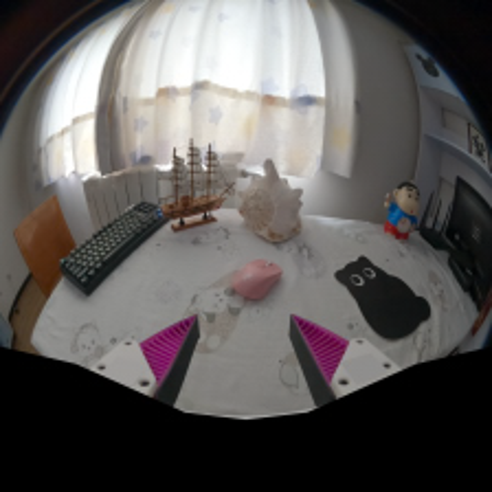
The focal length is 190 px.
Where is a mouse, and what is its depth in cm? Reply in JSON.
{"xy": [255, 280], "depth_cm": 32.8}
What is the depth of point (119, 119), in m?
0.51
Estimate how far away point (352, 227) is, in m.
0.60
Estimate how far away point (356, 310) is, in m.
0.31
